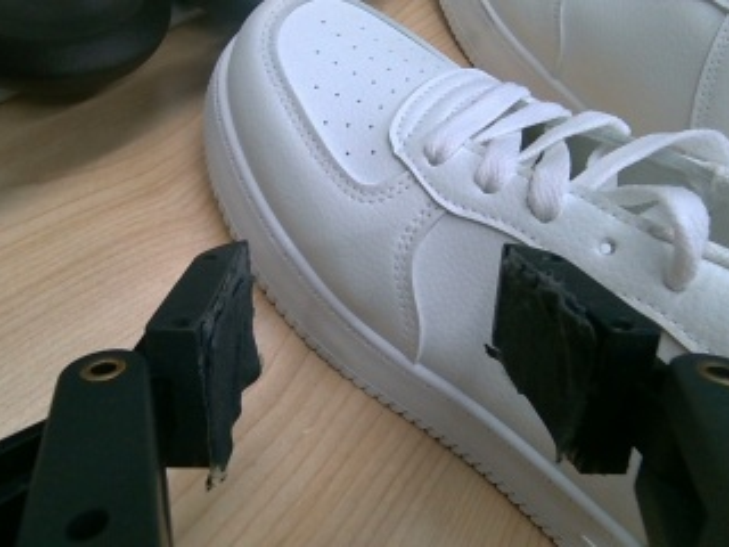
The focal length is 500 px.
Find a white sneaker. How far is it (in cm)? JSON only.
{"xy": [377, 178], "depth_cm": 14.2}
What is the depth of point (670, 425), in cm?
6.6
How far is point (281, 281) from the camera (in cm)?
16.5
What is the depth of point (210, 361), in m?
0.075
